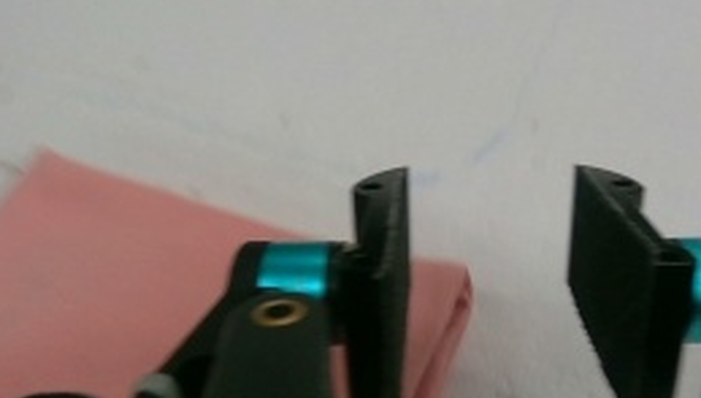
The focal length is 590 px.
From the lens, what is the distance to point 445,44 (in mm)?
221

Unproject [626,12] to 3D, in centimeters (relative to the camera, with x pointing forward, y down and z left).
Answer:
(21.0, -7.0, -10.3)

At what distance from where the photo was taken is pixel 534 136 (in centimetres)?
18.4

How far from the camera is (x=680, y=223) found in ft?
0.50

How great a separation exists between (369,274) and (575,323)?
0.09 metres

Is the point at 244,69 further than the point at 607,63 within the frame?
Yes

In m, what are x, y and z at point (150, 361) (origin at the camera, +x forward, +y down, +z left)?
(0.165, 0.044, 0.053)

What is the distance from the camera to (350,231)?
0.582 feet

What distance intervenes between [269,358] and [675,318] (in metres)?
0.05

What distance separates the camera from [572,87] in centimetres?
19.3

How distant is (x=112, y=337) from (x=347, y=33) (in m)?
0.14

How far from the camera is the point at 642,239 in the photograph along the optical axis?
0.248 ft

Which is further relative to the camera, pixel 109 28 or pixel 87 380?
pixel 109 28

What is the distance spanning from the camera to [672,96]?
0.592 ft

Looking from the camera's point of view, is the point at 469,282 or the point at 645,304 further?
the point at 469,282

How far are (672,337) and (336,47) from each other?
0.607 feet

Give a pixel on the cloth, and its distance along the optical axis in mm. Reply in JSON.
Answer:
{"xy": [87, 304], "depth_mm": 183}

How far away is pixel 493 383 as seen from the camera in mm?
140
